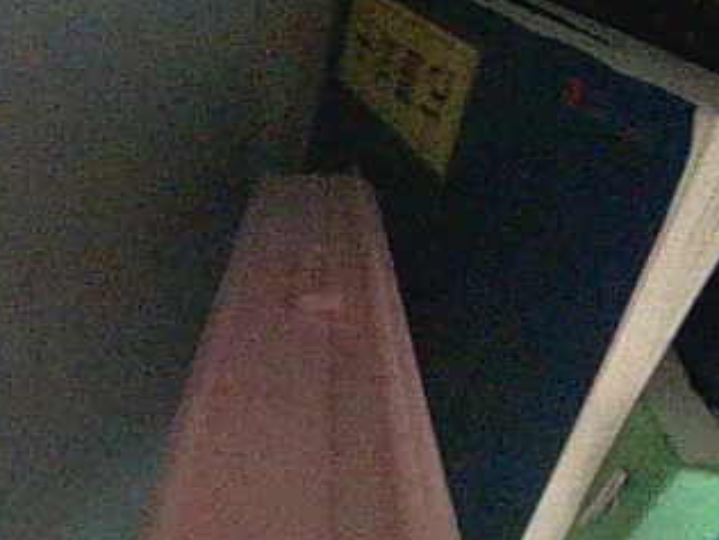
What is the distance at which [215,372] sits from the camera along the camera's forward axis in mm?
115

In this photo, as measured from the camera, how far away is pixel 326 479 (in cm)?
9.6

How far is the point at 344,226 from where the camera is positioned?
0.166m

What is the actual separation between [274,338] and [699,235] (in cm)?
6.3

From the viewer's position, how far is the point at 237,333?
0.410ft

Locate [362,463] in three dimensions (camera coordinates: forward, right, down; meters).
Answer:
(0.098, 0.000, 0.021)

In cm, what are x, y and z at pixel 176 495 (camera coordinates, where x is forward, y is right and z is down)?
(9.1, -1.9, 2.4)

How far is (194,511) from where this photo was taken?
0.089 meters

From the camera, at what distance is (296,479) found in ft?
0.313

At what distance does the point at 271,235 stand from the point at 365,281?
0.025m

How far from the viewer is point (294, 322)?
0.130 metres

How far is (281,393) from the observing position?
0.112m

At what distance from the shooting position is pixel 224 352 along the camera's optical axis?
0.120 metres

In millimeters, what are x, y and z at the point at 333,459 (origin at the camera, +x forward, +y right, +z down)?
(99, -3, 21)
